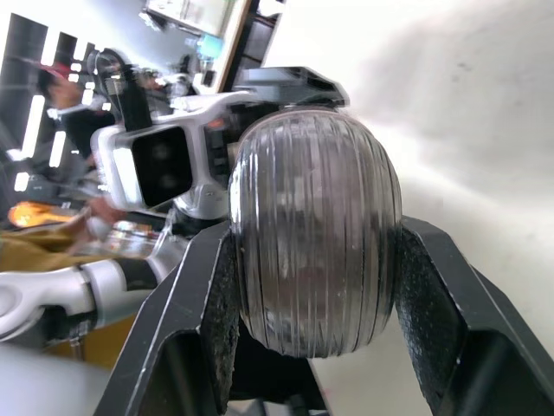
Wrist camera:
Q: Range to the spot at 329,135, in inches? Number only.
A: 3.4
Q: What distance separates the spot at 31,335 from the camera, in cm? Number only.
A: 29.4
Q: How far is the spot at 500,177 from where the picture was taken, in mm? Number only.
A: 180
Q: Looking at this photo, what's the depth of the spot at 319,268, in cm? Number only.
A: 7.9
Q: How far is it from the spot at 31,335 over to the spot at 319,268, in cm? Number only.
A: 32.7
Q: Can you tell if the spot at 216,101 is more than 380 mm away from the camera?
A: No.
